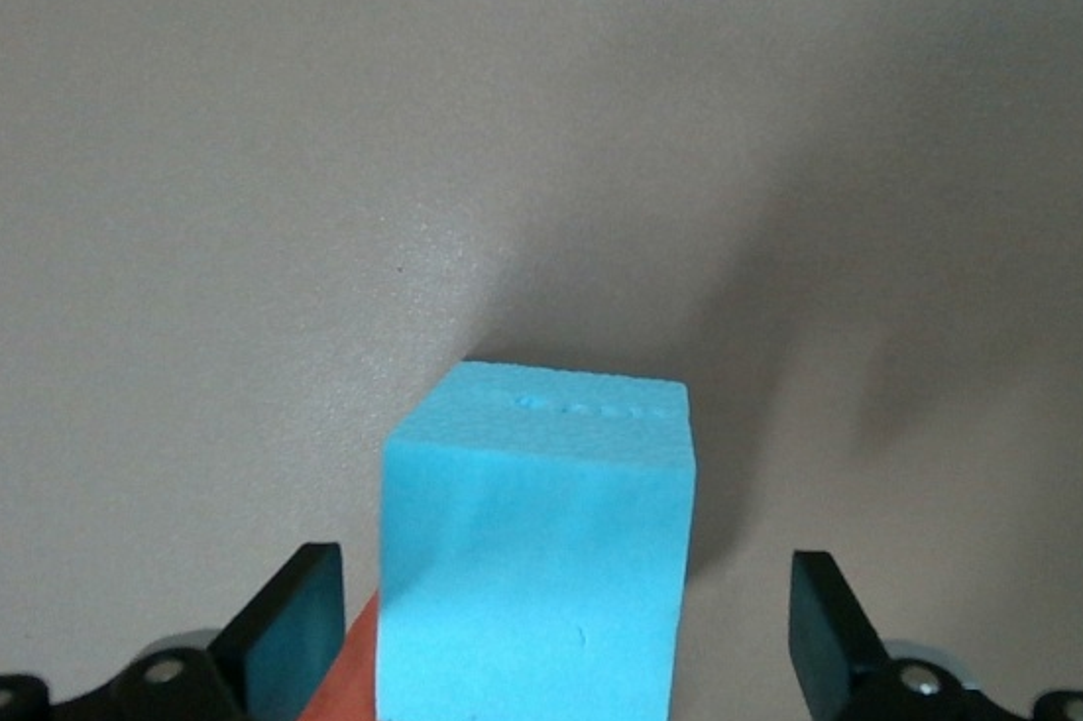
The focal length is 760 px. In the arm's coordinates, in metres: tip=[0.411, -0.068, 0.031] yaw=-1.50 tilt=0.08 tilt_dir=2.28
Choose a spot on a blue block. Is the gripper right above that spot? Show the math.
Blue block: at (535, 576)
Where the gripper would land: (567, 589)
Gap right in the picture: about -0.004 m
Gap up in the picture: about 0.012 m
Picture right, in the arm's axes = (cos(yaw), sin(yaw)) = (cos(-1.50), sin(-1.50)) = (0.071, -0.997)
Picture up, in the arm's axes = (-sin(yaw), cos(yaw)) = (0.997, 0.071)
Move = gap right * picture right + gap up * picture up = -0.004 * (0.071, -0.997) + 0.012 * (0.997, 0.071) = (0.012, 0.005) m
Goal = tip + move = (0.411, -0.068) + (0.012, 0.005) = (0.423, -0.063) m
Distance to move = sqrt(0.012^2 + 0.005^2) = 0.013 m
Lined up (within 0.02 m)? 0.013 < 0.02, so yes
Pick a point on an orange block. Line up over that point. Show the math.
Orange block: at (344, 716)
Where the gripper would land: (567, 589)
Gap right in the picture: about -0.047 m
Gap up in the picture: about -0.023 m
Picture right, in the arm's axes = (cos(yaw), sin(yaw)) = (cos(-1.50), sin(-1.50)) = (0.071, -0.997)
Picture up, in the arm's axes = (-sin(yaw), cos(yaw)) = (0.997, 0.071)
Move = gap right * picture right + gap up * picture up = -0.047 * (0.071, -0.997) + (-0.023) * (0.997, 0.071) = (-0.026, 0.045) m
Goal = tip + move = (0.411, -0.068) + (-0.026, 0.045) = (0.385, -0.023) m
Distance to move = sqrt((-0.026)^2 + 0.045^2) = 0.052 m
Lined up before moving (within 0.02 m)? 0.052 >= 0.02, so no
